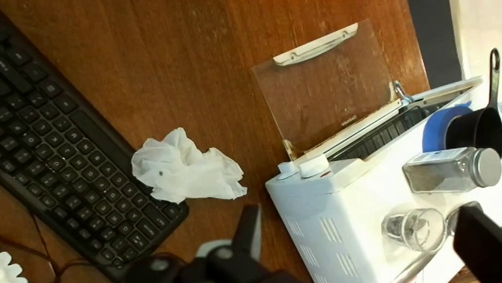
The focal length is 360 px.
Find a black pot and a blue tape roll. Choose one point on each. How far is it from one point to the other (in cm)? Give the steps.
Black pot: pixel (475, 129), depth ≈ 45.0 cm
Blue tape roll: pixel (436, 125), depth ≈ 48.4 cm
Gap in the image plane ≈ 3.7 cm
Depth gap = 48.4 - 45.0 = 3.4 cm
Distance = √(gap in the image plane² + depth gap²) = √(3.7² + 3.4²) = 5.0 cm
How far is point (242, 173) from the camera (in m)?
0.555
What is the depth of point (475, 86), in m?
0.569
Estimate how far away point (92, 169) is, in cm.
46.4
